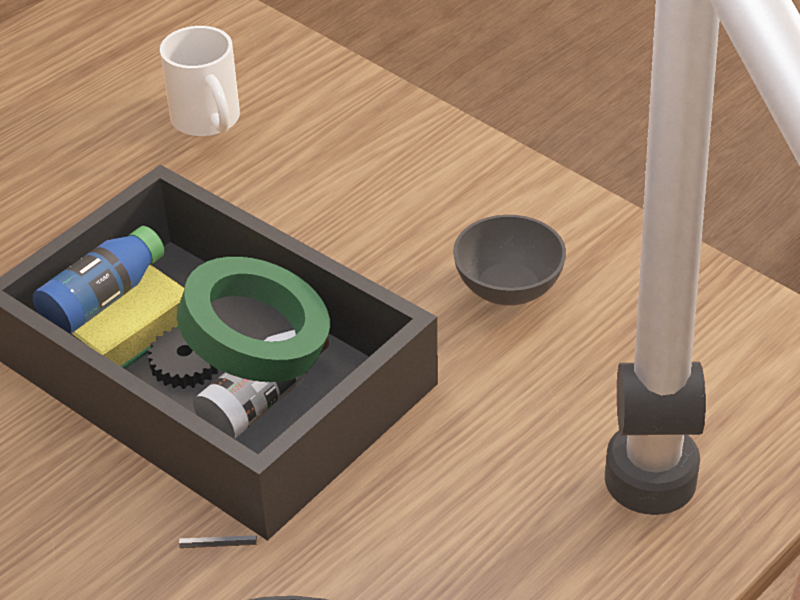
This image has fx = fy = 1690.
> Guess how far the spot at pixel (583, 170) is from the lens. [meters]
2.63 metres
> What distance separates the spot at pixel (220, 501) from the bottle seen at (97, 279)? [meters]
0.21 metres
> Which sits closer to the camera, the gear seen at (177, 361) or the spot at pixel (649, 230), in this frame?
the spot at pixel (649, 230)
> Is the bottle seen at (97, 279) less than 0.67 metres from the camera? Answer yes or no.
no
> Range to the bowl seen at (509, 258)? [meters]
1.44 metres
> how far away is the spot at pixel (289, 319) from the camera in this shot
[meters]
1.33 metres
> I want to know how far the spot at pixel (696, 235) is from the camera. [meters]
1.11 metres
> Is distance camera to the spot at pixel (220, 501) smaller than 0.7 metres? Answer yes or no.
no
